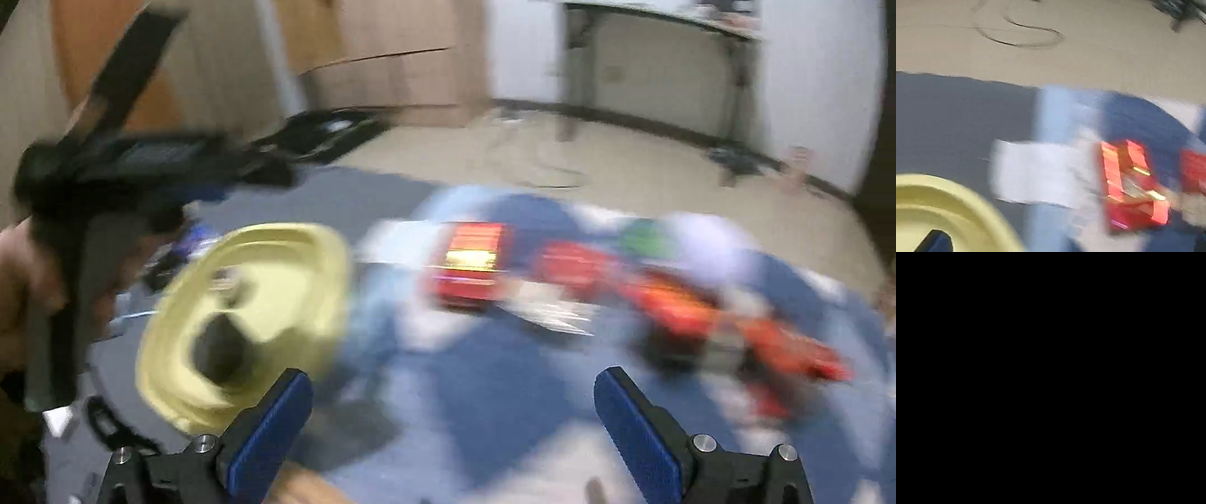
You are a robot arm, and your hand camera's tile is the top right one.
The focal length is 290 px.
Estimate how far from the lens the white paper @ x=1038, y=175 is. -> 30.0 centimetres
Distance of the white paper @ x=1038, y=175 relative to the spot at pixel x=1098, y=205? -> 7.0 centimetres
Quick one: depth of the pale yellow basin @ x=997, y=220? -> 23.6 centimetres
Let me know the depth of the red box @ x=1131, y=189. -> 27.0 centimetres
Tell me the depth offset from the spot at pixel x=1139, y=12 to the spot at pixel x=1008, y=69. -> -52.1 centimetres
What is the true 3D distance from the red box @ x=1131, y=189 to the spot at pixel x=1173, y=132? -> 12.0 centimetres
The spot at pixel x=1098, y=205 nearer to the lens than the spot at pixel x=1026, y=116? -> yes
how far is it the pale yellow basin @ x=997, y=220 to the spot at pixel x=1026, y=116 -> 14.7 centimetres
